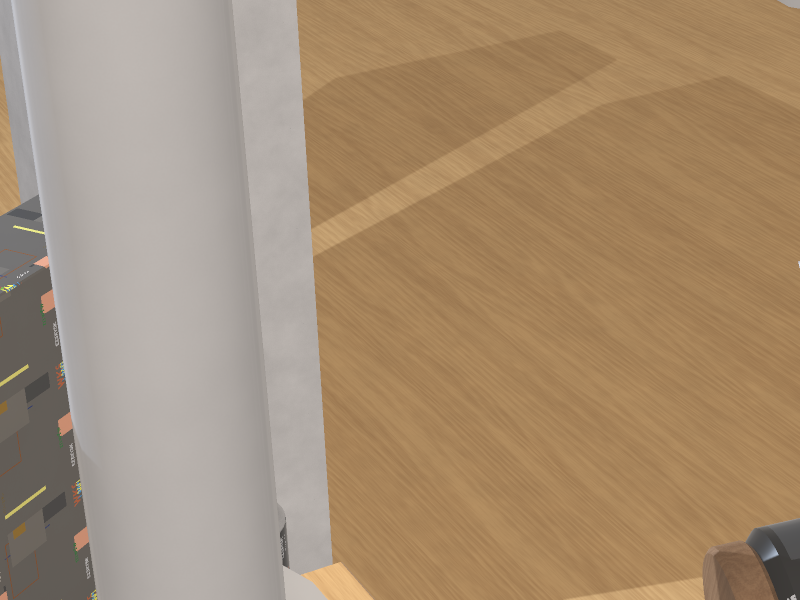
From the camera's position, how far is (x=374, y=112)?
3.591 m

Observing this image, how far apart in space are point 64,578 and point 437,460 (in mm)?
1563

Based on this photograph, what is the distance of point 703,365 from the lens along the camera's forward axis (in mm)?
2660

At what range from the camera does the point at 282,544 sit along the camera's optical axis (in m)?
0.972

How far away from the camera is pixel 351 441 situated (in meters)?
2.511

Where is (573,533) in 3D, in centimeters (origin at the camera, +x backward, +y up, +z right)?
(-229.7, -28.4, 21.1)

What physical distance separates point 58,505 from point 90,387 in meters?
0.166

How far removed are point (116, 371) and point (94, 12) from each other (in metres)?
0.147

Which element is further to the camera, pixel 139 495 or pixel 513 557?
pixel 513 557

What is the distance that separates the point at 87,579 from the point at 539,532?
1417mm

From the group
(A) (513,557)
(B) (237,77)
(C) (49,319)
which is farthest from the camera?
(A) (513,557)

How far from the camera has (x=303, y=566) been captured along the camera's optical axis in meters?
2.108

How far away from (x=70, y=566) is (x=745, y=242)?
2228mm

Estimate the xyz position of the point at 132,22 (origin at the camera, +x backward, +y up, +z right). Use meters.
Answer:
(-0.673, 0.099, -0.095)

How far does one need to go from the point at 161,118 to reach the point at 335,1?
3574 millimetres

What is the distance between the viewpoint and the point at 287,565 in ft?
3.228

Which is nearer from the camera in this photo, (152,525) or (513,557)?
(152,525)

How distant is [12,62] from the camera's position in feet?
7.798

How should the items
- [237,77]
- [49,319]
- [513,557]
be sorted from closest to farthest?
1. [237,77]
2. [49,319]
3. [513,557]

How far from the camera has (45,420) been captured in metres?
0.876

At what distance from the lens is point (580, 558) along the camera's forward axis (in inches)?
88.57

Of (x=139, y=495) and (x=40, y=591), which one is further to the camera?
(x=40, y=591)

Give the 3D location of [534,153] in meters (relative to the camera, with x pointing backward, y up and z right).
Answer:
(-3.379, 0.262, 0.241)
